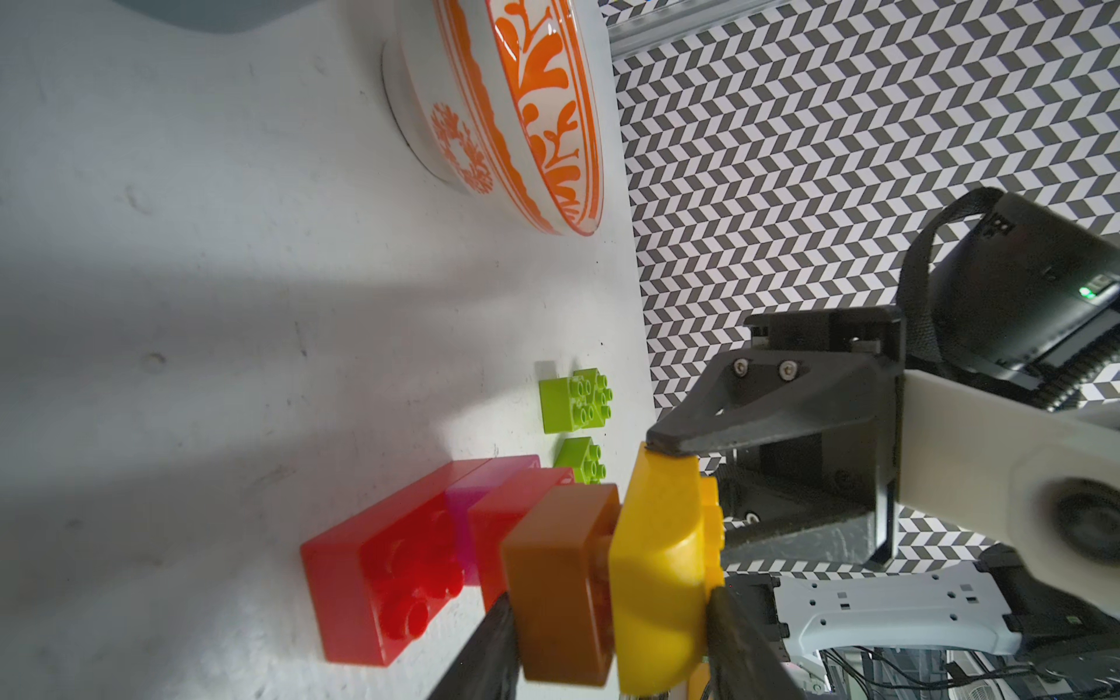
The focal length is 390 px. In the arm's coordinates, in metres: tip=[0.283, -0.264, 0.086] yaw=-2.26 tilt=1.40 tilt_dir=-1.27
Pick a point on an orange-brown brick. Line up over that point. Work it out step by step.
Orange-brown brick: pixel (561, 593)
Where the gripper would land: (423, 599)
Error right in the picture ~ -0.021 m, after correcting for the viewing angle (in raw pixels, the point is right of the landing spot)
Error up in the picture ~ 0.001 m
Picture right, in the arm's axes = (cos(yaw), sin(yaw)) = (cos(-2.26), sin(-2.26)) = (-0.636, -0.772)
Picture up, in the arm's axes = (-sin(yaw), cos(yaw)) = (0.772, -0.636)
Move = error right * picture right + error up * picture up = -0.021 * (-0.636, -0.772) + 0.001 * (0.772, -0.636) = (0.014, 0.016) m
New position = tip + move = (0.283, -0.264) + (0.014, 0.016) = (0.297, -0.248) m
Distance to move = sqrt(0.014**2 + 0.016**2) = 0.021 m
Lined up to begin with (within 0.02 m)? 0.021 >= 0.02, so no
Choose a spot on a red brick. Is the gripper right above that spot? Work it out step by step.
Red brick: pixel (376, 582)
Where the gripper would land: (423, 599)
Error right in the picture ~ -0.015 m
Error up in the picture ~ 0.004 m
Picture right, in the arm's axes = (cos(yaw), sin(yaw)) = (cos(-2.26), sin(-2.26)) = (-0.636, -0.772)
Picture up, in the arm's axes = (-sin(yaw), cos(yaw)) = (0.772, -0.636)
Move = error right * picture right + error up * picture up = -0.015 * (-0.636, -0.772) + 0.004 * (0.772, -0.636) = (0.013, 0.009) m
New position = tip + move = (0.283, -0.264) + (0.013, 0.009) = (0.296, -0.255) m
Distance to move = sqrt(0.013**2 + 0.009**2) = 0.016 m
Lined up (within 0.02 m)? 0.016 < 0.02, so yes
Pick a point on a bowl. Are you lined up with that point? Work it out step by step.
Bowl: pixel (424, 91)
Where the gripper would land: (423, 599)
Error right in the picture ~ -0.053 m
Error up in the picture ~ 0.132 m
Picture right, in the arm's axes = (cos(yaw), sin(yaw)) = (cos(-2.26), sin(-2.26)) = (-0.636, -0.772)
Picture up, in the arm's axes = (-sin(yaw), cos(yaw)) = (0.772, -0.636)
Move = error right * picture right + error up * picture up = -0.053 * (-0.636, -0.772) + 0.132 * (0.772, -0.636) = (0.136, -0.043) m
New position = tip + move = (0.283, -0.264) + (0.136, -0.043) = (0.419, -0.307) m
Distance to move = sqrt(0.136**2 + (-0.043)**2) = 0.143 m
Lined up (within 0.02 m)? 0.143 >= 0.02, so no
